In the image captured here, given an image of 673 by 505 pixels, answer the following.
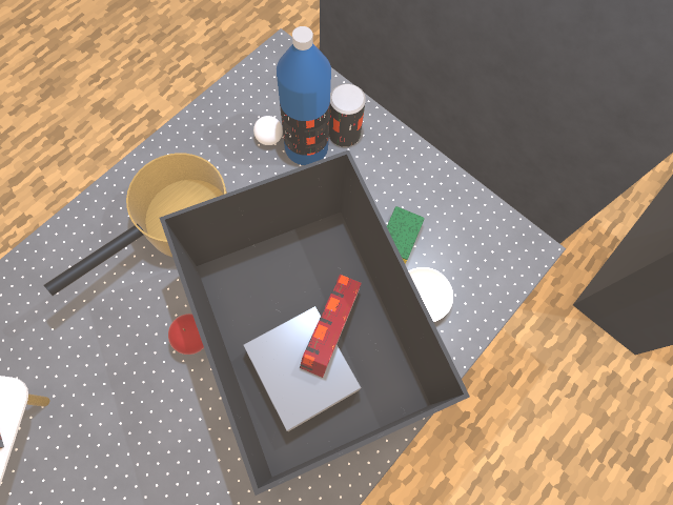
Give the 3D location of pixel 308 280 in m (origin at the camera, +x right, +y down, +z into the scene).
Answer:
(-0.051, 0.051, 0.967)

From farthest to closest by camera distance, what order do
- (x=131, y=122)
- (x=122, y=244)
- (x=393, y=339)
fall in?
1. (x=131, y=122)
2. (x=393, y=339)
3. (x=122, y=244)

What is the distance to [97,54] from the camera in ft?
6.833

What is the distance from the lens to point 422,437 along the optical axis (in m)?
1.645

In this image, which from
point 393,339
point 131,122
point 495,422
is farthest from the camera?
point 131,122

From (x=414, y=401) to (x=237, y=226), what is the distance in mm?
423

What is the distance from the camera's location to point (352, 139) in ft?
3.415

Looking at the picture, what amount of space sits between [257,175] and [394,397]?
493mm

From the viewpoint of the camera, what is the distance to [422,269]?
96.1 cm

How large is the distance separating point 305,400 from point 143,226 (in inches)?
17.06

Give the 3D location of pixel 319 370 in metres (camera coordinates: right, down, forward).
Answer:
(-0.028, 0.188, 0.840)

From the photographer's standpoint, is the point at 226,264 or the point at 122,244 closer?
the point at 122,244

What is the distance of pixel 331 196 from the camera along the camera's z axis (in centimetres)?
93.1

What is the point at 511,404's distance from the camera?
1.688 meters

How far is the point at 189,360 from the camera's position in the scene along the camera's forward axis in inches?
35.99

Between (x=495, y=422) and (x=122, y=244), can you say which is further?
(x=495, y=422)

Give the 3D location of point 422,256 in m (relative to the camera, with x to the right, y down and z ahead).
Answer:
(0.161, 0.007, 0.994)

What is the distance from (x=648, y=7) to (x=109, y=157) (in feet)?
5.723

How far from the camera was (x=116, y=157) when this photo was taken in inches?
76.13

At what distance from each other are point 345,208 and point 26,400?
59.3cm

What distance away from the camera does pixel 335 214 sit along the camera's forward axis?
1.013m

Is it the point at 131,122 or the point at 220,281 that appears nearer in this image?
the point at 220,281

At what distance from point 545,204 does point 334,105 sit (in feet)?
1.802
